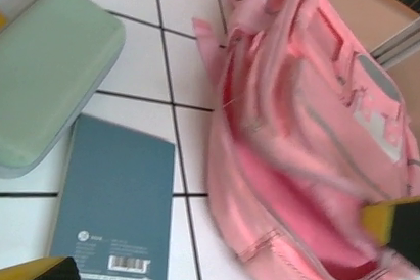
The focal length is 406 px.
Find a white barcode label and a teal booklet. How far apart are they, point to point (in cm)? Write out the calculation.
White barcode label: pixel (130, 264), depth ~ 31.0 cm
Teal booklet: pixel (120, 210), depth ~ 32.3 cm
Difference across the image ~ 4.1 cm
Depth difference = 32.3 - 31.0 = 1.3 cm
Distance = sqrt(difference across the image**2 + depth difference**2) = sqrt(4.1**2 + 1.3**2) = 4.3 cm
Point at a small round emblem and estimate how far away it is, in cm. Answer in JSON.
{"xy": [83, 238], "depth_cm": 29.5}
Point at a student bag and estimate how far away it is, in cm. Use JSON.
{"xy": [292, 139], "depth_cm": 40.4}
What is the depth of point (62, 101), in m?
0.304
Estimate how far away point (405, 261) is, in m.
0.316
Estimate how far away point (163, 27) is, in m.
0.467
